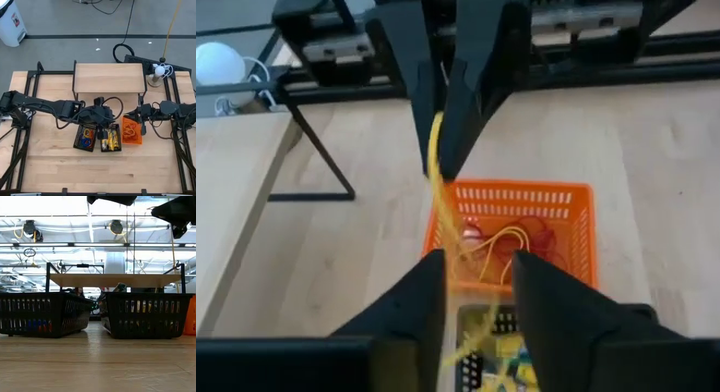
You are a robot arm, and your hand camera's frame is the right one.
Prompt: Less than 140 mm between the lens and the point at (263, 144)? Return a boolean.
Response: False

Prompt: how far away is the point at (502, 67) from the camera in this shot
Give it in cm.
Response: 17.2 cm.

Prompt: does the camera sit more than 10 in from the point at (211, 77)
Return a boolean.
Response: True

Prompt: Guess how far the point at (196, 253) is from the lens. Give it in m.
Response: 0.252 m.

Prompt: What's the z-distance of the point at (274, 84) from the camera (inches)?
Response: 11.7 in.

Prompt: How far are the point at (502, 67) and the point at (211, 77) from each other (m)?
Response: 0.407 m.

